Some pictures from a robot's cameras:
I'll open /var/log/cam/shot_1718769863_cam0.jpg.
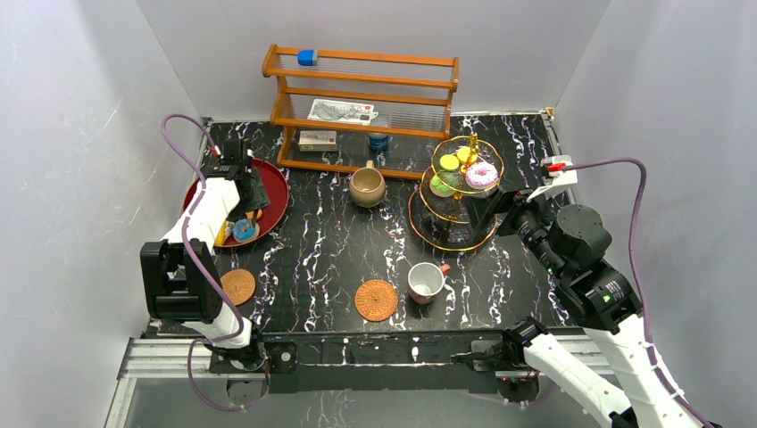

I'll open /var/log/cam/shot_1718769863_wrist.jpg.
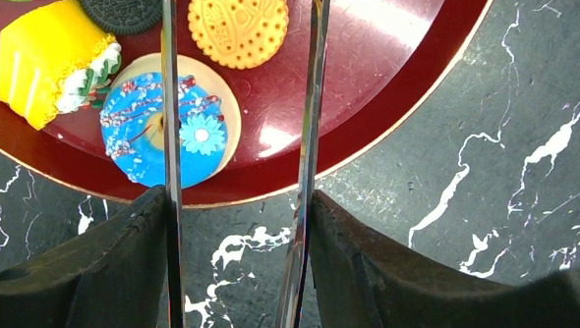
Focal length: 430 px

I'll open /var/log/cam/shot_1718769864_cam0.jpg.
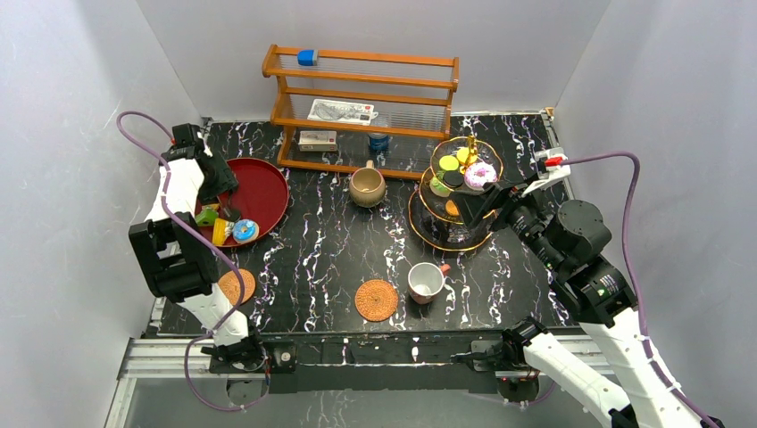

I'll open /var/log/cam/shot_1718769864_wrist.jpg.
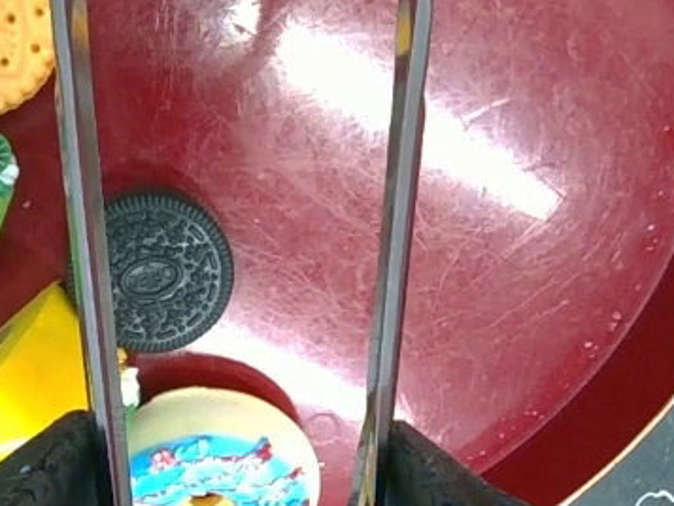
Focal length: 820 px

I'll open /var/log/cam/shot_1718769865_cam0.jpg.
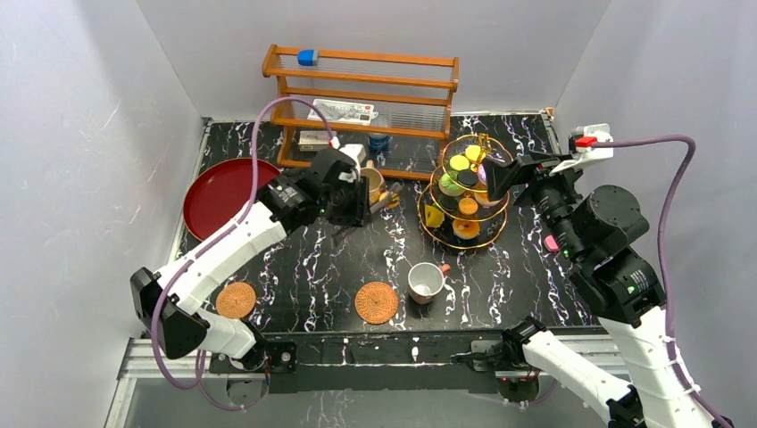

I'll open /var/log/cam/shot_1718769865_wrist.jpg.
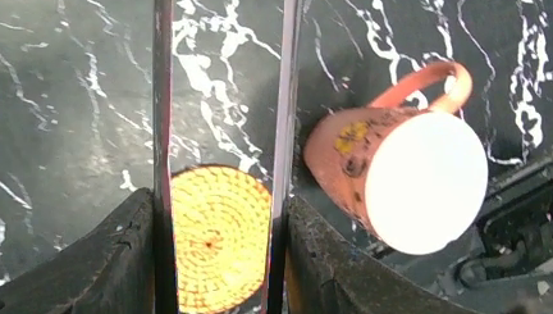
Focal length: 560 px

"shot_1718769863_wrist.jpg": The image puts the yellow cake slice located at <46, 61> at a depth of 6.6 inches.
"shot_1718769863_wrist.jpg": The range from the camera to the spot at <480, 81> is 9.1 inches.
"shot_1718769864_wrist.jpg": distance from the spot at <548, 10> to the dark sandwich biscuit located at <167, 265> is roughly 4.9 inches
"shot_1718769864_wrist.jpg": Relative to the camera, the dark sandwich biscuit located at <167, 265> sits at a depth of 8.6 inches.
